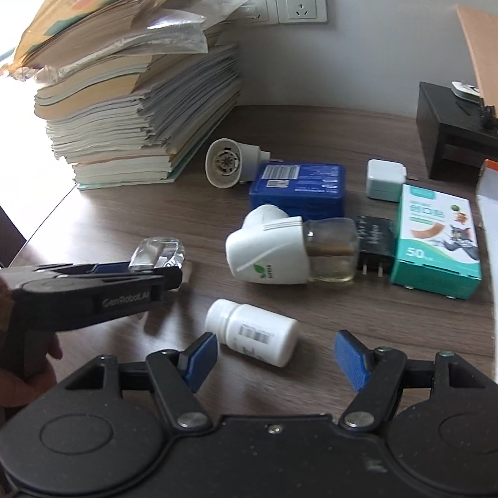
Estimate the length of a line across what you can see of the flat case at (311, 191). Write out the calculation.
True size ≈ 8.7 cm
Endpoints: (249, 190), (345, 192)
Size in the image = √((345 - 249)² + (192 - 190)²) = 96 px
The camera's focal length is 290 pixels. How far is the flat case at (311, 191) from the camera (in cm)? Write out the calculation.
Distance from the camera = focal length × true size / size in the image = 290 × 8.7 / 96 = 26.3 cm
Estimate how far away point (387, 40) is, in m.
0.327
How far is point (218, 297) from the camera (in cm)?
22.5
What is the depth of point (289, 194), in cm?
24.7
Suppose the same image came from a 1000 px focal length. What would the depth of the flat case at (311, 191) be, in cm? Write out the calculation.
Distance from the camera = focal length × true size / size in the image = 1000 × 8.7 / 96 = 90.6 cm
